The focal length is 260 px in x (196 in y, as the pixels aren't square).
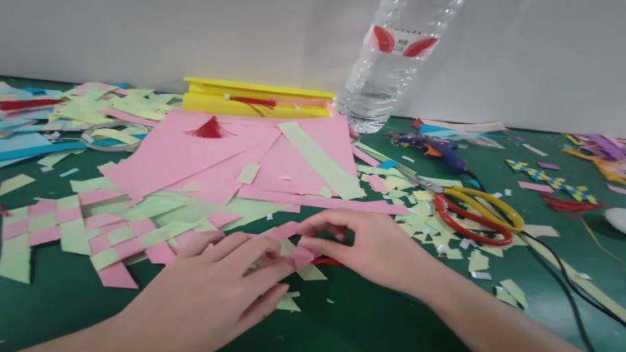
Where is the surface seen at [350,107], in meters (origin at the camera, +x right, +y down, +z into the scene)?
(0.061, -0.152, 0.448)

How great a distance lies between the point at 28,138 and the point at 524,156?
0.799 meters

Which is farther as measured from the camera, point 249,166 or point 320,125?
point 320,125

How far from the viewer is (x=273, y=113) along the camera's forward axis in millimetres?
460

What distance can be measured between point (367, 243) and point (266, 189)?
0.507 feet

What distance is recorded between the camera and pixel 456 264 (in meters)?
0.294

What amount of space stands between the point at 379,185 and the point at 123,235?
0.310 meters

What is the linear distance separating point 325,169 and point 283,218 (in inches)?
4.74

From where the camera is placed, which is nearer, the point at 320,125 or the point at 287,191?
the point at 287,191

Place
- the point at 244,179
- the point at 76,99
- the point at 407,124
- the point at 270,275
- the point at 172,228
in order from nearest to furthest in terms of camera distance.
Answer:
the point at 270,275, the point at 172,228, the point at 244,179, the point at 76,99, the point at 407,124

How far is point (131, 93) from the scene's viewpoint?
0.424 metres

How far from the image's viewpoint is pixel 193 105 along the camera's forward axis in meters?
0.426

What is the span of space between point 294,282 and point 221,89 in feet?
1.350

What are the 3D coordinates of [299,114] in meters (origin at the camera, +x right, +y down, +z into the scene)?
(-0.026, -0.145, 0.468)

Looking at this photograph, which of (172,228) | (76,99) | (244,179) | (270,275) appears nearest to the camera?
(270,275)

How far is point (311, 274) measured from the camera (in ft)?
0.813

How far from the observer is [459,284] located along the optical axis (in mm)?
195

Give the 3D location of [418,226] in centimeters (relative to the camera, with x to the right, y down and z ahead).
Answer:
(12.6, 8.0, 32.5)

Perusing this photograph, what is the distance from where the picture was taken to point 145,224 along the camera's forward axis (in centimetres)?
24.6

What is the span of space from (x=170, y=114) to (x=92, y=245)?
28.8cm

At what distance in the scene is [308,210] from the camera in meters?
0.310

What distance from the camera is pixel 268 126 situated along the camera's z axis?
42.7cm

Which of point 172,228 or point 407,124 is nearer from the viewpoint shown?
point 172,228
